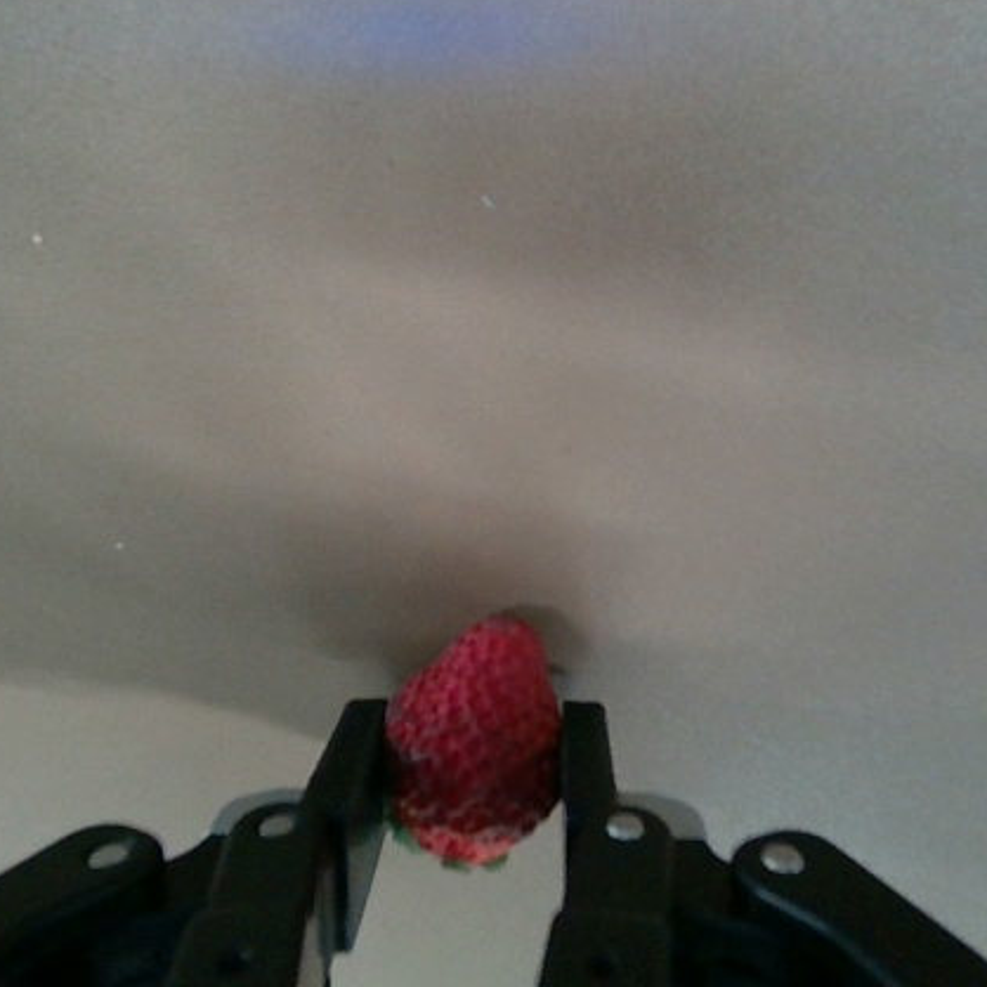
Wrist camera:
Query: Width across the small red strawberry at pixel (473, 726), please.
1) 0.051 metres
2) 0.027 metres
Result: 2
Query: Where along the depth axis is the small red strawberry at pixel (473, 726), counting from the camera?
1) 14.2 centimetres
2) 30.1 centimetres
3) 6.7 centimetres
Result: 1
